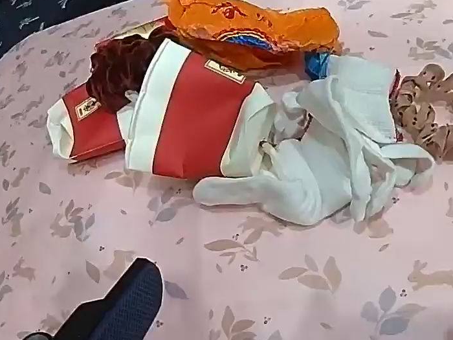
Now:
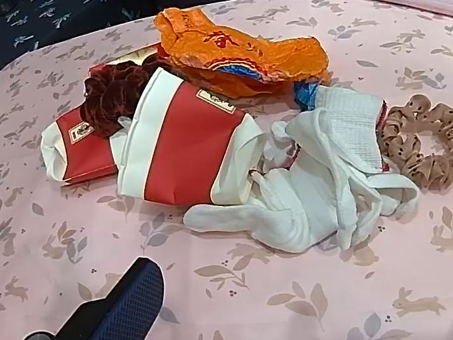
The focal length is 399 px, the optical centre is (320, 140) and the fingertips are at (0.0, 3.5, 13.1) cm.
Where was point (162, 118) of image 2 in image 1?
[169, 91]
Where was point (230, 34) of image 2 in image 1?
[238, 5]
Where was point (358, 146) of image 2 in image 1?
[372, 115]
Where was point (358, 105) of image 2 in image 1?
[371, 75]
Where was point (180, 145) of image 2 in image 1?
[188, 117]
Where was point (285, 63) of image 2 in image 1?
[295, 33]
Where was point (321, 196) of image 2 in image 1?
[333, 167]
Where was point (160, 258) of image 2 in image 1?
[169, 233]
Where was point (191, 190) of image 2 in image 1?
[200, 162]
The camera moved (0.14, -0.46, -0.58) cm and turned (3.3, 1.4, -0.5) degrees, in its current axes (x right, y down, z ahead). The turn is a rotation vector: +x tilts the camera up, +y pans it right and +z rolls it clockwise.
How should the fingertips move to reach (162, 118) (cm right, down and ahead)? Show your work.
In image 1: (169, 91)
Lens distortion: too large to triangulate
Depth ≈ 24.3 cm
Right of the camera ≈ -10.2 cm
Down from the camera ≈ -1.4 cm
From the fingertips = (right, down, depth) − fingertips = (-10.2, -1.4, 24.3) − (0.0, 3.5, 13.1) = (-10.2, -4.9, 11.2) cm
Between the fingers? no
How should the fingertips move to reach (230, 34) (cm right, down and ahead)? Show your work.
In image 1: (238, 5)
Lens distortion: small
Without the rotation = (238, 5) rotated by (-3.3, -1.4, 0.5) degrees = (230, 29)
Disparity in y = 29 − 34 = -5 px, too small to triangulate
Depth ≈ 32.8 cm
Right of the camera ≈ -7.8 cm
Down from the camera ≈ -9.2 cm
From the fingertips = (right, down, depth) − fingertips = (-7.8, -9.2, 32.8) − (0.0, 3.5, 13.1) = (-7.8, -12.7, 19.7) cm
Between the fingers? no
